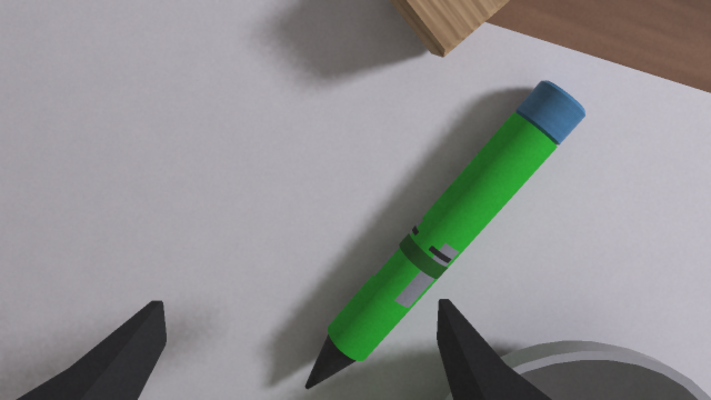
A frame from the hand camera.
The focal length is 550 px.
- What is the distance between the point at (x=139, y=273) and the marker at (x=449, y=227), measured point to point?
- 10.4 cm.
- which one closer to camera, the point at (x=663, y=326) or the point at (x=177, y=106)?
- The point at (x=177, y=106).
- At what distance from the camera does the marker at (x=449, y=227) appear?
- 16.6 cm.
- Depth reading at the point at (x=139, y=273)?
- 18.5 cm.
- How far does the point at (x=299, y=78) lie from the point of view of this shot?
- 16.7 cm.
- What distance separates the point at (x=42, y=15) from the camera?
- 16.0 cm.
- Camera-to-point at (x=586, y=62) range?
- 16.9 cm.
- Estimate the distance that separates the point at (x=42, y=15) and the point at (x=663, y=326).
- 22.8 cm.
